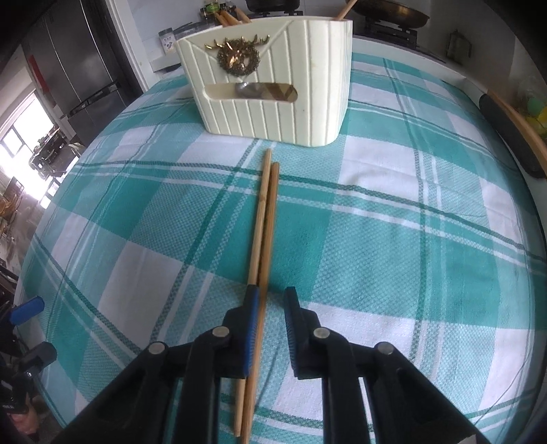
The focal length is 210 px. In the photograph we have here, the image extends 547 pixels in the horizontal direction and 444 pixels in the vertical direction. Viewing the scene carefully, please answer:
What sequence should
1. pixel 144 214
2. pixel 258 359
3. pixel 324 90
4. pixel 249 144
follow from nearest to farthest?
pixel 258 359
pixel 324 90
pixel 144 214
pixel 249 144

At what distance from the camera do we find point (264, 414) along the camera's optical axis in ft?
0.31

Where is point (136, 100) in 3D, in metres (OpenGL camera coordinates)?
(-0.348, 0.355, -0.381)

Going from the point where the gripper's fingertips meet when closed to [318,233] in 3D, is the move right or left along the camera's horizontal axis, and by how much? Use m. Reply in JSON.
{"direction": "right", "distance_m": 0.033}

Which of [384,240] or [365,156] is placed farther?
[365,156]

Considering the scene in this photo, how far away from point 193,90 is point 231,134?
6.7 cm

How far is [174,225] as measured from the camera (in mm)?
166

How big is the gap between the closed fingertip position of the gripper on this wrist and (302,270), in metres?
0.03

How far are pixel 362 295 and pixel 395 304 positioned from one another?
26 mm

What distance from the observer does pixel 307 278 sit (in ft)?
0.44

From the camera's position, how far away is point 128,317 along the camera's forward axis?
0.13 m

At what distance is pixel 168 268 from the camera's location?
0.15 metres

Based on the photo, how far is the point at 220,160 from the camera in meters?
0.20

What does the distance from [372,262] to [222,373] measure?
0.12 metres

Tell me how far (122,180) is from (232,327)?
242mm

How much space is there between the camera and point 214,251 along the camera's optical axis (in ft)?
0.49

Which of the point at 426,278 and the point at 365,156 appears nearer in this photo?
the point at 426,278

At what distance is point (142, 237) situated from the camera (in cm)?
16.6

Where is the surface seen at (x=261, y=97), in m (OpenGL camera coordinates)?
(-0.008, 0.127, -0.161)

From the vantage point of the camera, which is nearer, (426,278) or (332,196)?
(426,278)

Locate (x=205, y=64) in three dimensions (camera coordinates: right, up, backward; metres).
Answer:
(-0.058, 0.156, -0.135)

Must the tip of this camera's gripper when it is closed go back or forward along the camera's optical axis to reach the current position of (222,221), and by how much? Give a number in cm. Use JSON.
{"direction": "forward", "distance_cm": 3.2}

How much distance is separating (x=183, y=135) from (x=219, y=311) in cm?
22.1

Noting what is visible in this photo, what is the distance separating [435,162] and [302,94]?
16.1 centimetres

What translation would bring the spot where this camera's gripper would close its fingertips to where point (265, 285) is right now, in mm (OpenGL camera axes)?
(-4, 5, -3)

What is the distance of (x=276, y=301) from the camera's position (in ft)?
0.42

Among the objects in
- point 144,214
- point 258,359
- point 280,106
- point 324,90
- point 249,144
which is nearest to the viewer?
point 258,359
